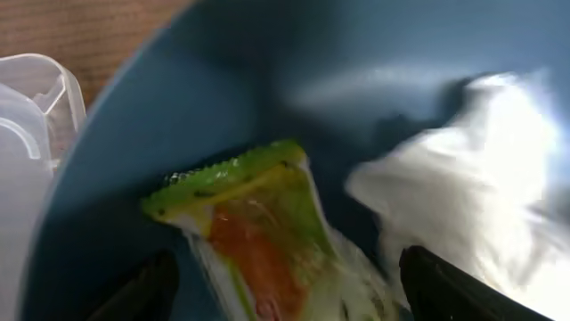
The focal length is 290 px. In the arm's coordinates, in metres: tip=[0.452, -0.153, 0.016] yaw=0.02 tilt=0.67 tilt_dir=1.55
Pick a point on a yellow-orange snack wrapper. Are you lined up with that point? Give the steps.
Yellow-orange snack wrapper: pixel (258, 223)
Going straight down, the gripper lands at: (284, 263)
Error right in the picture: about -0.008 m
Error up in the picture: about 0.013 m
Picture right, in the arm's axes = (cos(yaw), sin(yaw)) = (cos(0.02), sin(0.02)) = (1.000, 0.020)
Picture up, in the arm's axes = (-sin(yaw), cos(yaw)) = (-0.020, 1.000)
Move = error right * picture right + error up * picture up = -0.008 * (1.000, 0.020) + 0.013 * (-0.020, 1.000) = (-0.008, 0.013) m
New position = tip + move = (0.452, -0.153) + (-0.008, 0.013) = (0.444, -0.140) m
Distance to move = sqrt((-0.008)^2 + 0.013^2) = 0.015 m
Lined up (within 0.02 m)? 0.015 < 0.02, so yes
